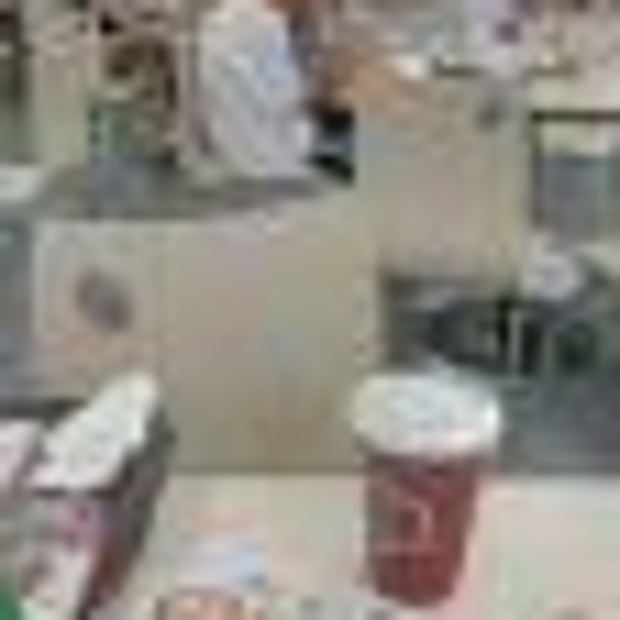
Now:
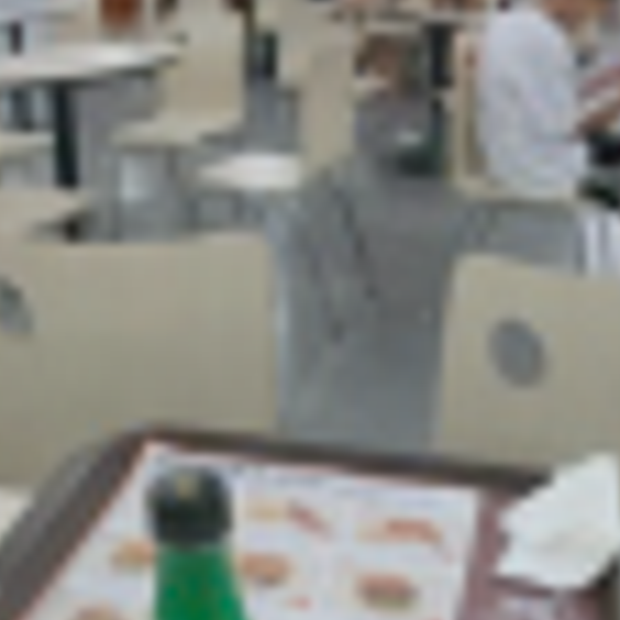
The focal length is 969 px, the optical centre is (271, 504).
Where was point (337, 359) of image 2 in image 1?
hidden
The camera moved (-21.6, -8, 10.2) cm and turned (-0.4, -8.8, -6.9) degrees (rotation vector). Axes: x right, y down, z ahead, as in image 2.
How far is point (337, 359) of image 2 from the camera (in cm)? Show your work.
Same point in image 1: hidden, so can't triangulate
Depth ≈ 264.9 cm
